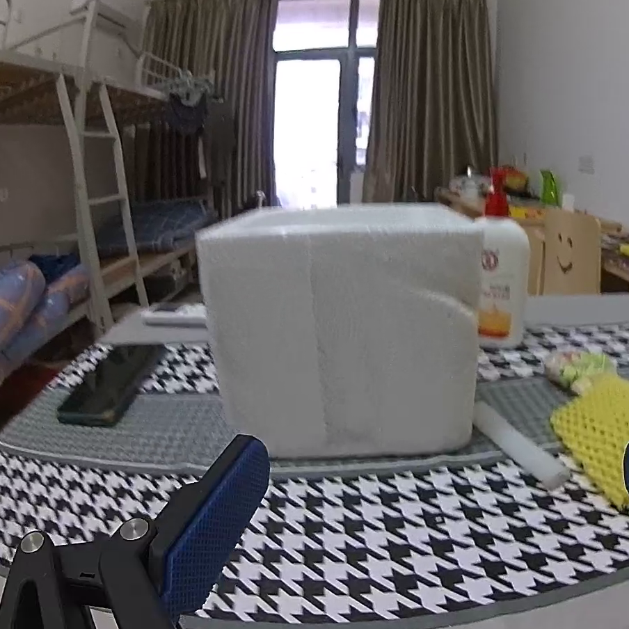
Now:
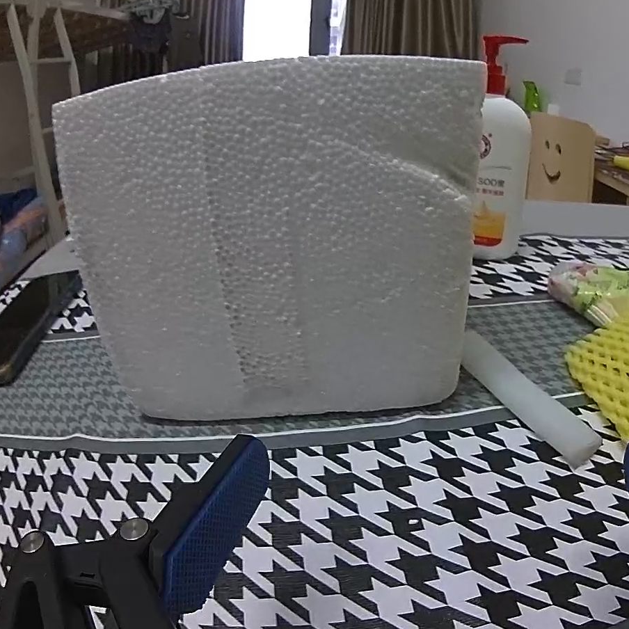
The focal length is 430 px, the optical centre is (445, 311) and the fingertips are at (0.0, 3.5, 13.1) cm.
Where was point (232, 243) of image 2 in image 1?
[326, 340]
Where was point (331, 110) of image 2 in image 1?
[391, 262]
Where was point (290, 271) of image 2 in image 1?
[363, 359]
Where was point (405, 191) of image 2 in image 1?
[435, 311]
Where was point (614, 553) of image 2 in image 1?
[573, 542]
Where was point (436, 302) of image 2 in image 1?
[455, 382]
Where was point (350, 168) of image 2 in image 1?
[402, 297]
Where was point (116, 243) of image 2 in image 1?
[244, 333]
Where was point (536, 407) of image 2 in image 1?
[526, 453]
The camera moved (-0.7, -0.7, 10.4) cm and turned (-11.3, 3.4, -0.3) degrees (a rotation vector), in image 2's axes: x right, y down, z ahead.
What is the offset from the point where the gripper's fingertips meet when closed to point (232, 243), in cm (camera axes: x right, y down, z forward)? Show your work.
In image 1: (326, 340)
Lens distortion: too large to triangulate
Depth by eye ≈ 14.8 cm
Right of the camera ≈ -8.1 cm
Down from the camera ≈ -2.6 cm
Offset = (right, down, depth) − fingertips = (-8.1, -2.6, 14.8) − (0.0, 3.5, 13.1) = (-8.1, -6.1, 1.7) cm
Between the fingers? no
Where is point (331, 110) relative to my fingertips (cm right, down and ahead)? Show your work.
In image 1: (391, 262)
Lens distortion: too large to triangulate
Depth by eye ≈ 13.4 cm
Right of the camera ≈ -4.0 cm
Down from the camera ≈ -7.0 cm
Offset = (right, down, depth) − fingertips = (-4.0, -7.0, 13.4) − (0.0, 3.5, 13.1) = (-4.0, -10.5, 0.3) cm
Between the fingers? no
